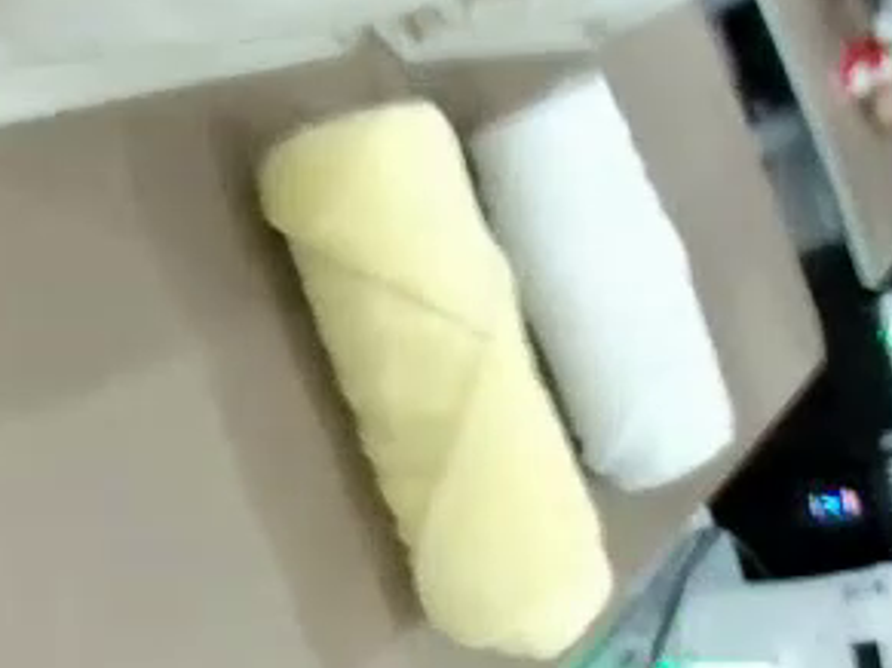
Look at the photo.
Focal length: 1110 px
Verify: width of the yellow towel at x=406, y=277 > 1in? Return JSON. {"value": true}
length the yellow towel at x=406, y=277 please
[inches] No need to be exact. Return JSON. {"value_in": 9}
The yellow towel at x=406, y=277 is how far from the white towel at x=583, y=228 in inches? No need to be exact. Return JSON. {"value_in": 7}
